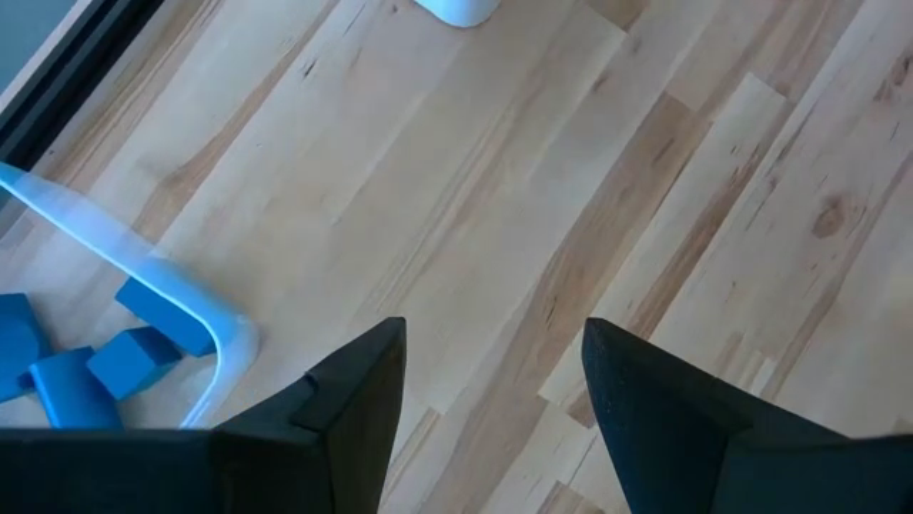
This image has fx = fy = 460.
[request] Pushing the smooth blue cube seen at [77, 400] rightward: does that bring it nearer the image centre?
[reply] yes
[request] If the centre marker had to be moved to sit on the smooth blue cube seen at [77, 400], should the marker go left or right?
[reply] left
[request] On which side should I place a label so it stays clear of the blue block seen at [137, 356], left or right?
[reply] right
